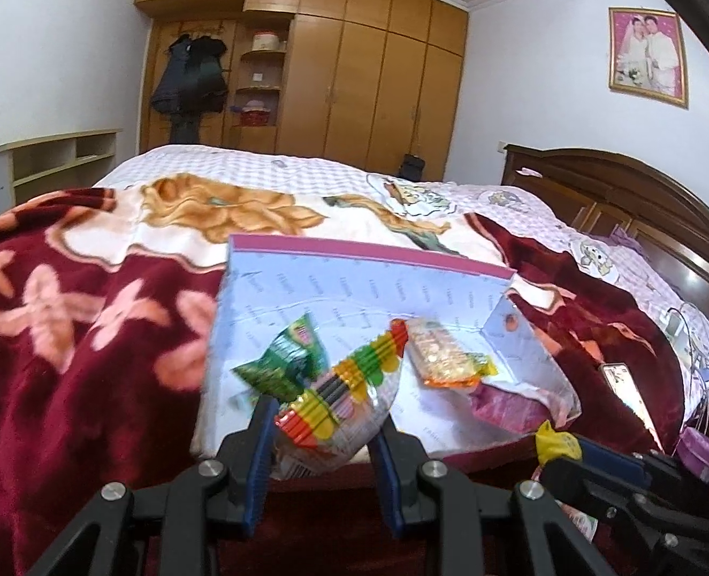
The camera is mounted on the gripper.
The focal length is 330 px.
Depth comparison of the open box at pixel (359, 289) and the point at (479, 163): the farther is the point at (479, 163).
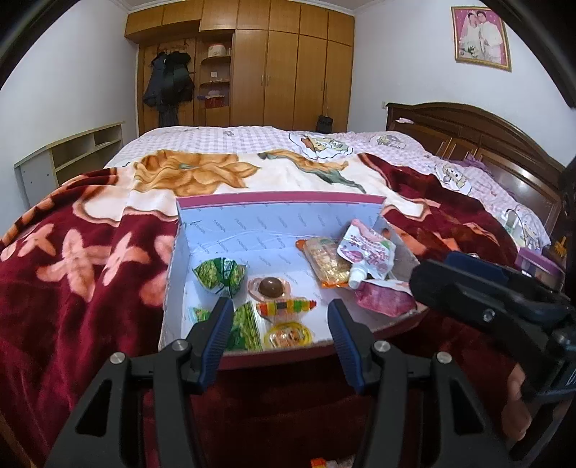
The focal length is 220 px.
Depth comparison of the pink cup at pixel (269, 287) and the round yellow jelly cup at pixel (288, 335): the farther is the pink cup.
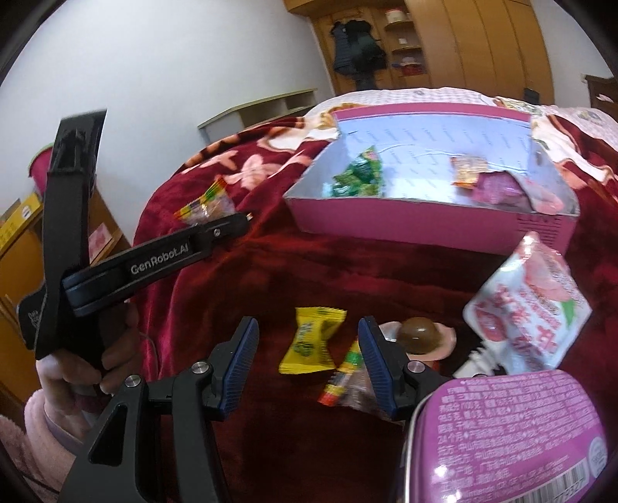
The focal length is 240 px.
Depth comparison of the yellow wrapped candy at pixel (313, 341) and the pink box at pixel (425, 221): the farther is the pink box.
